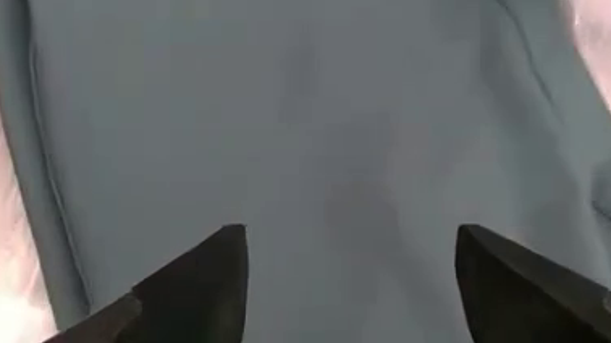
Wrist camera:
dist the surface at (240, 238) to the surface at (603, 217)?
23.0 cm
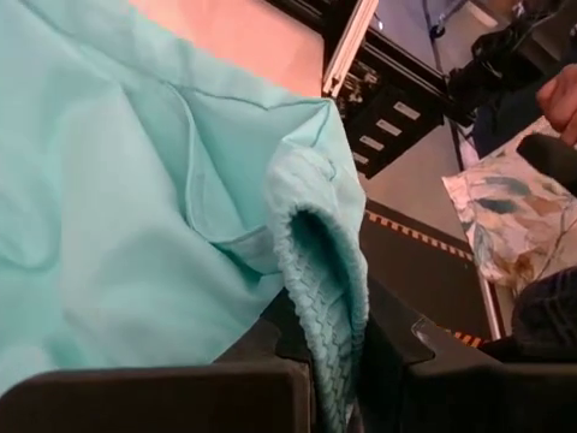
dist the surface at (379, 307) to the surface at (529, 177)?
221.0 cm
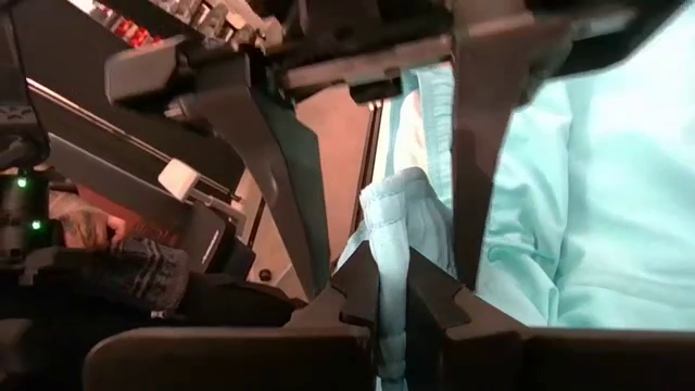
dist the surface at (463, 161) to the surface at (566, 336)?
8.1 cm
